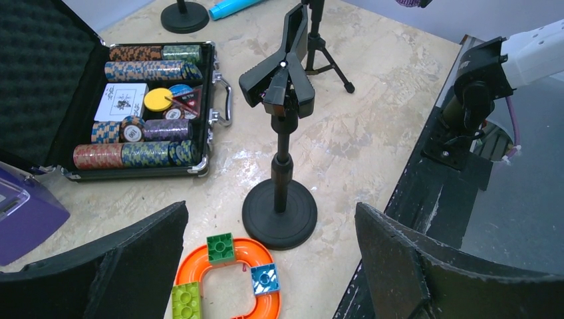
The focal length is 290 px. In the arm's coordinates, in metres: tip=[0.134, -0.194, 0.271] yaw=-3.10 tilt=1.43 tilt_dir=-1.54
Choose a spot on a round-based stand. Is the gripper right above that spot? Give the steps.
Round-based stand: pixel (281, 229)
Going straight down, the gripper lands at: (273, 289)
Error right in the picture ≈ 0.009 m
Error up in the picture ≈ 0.081 m
Picture right, in the arm's axes = (cos(yaw), sin(yaw)) = (cos(-3.10), sin(-3.10)) = (-0.999, -0.042)
Picture up, in the arm's axes = (-sin(yaw), cos(yaw)) = (0.042, -0.999)
Move = error right · picture right + error up · picture up = 0.009 · (-0.999, -0.042) + 0.081 · (0.042, -0.999) = (-0.006, -0.081) m
Target = tip + move = (0.134, -0.194) + (-0.006, -0.081) = (0.128, -0.275) m
Length of the move = √((-0.006)² + (-0.081)²) = 0.081 m
Lined up (within 0.02 m)? 0.081 ≥ 0.02, so no
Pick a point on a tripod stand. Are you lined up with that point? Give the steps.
Tripod stand: pixel (316, 42)
Going straight down, the gripper lands at: (273, 289)
Error right in the picture ≈ 0.068 m
Error up in the picture ≈ 0.392 m
Picture right, in the arm's axes = (cos(yaw), sin(yaw)) = (cos(-3.10), sin(-3.10)) = (-0.999, -0.042)
Picture up, in the arm's axes = (-sin(yaw), cos(yaw)) = (0.042, -0.999)
Move = error right · picture right + error up · picture up = 0.068 · (-0.999, -0.042) + 0.392 · (0.042, -0.999) = (-0.051, -0.394) m
Target = tip + move = (0.134, -0.194) + (-0.051, -0.394) = (0.083, -0.588) m
Length of the move = √((-0.051)² + (-0.394)²) = 0.397 m
Lined up (within 0.02 m)? 0.397 ≥ 0.02, so no
